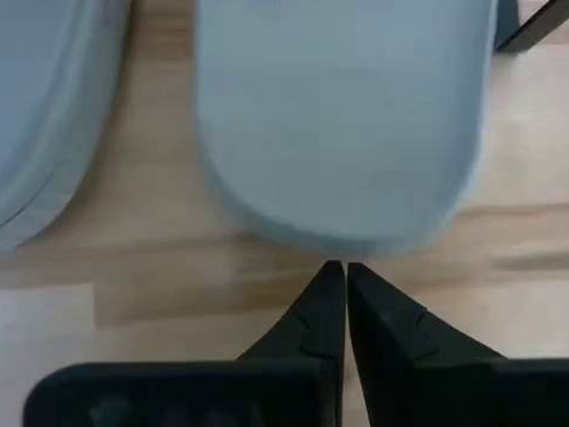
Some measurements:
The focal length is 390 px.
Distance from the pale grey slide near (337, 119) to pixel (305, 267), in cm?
4.7 centimeters
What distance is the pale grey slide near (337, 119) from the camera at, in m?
0.100 meters
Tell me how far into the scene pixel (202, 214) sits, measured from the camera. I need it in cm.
12.1 centimeters
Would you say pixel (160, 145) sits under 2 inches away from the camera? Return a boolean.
false
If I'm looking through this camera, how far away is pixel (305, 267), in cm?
12.0 centimeters
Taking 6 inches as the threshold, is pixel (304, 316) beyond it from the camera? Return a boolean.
false
